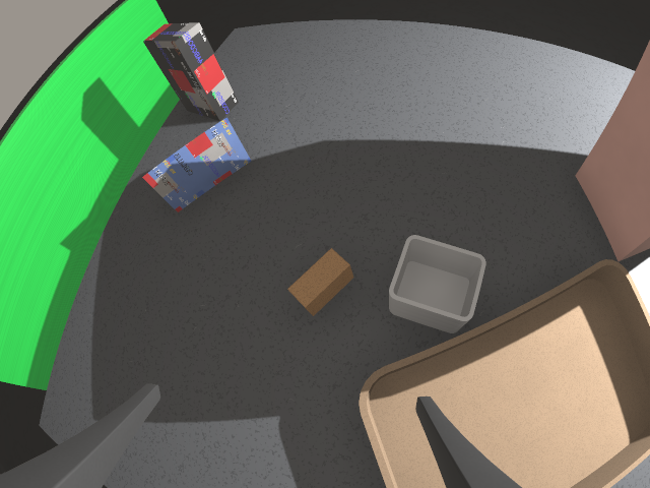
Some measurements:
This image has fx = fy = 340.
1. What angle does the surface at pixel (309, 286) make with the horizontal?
~0°.
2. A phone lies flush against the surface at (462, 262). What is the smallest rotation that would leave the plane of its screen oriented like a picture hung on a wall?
~0°.
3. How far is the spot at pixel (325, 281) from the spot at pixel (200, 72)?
~31.3 centimetres.
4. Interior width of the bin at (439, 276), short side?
~5.0 centimetres.
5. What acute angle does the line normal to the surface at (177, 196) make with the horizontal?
~0°.
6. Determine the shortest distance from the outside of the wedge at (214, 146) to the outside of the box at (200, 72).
~4.6 centimetres.
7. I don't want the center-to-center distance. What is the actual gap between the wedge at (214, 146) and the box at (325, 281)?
~17.5 centimetres.
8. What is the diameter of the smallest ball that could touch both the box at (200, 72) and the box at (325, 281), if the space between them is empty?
~28.2 centimetres.
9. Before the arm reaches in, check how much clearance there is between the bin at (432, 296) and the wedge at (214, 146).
~22.3 centimetres.
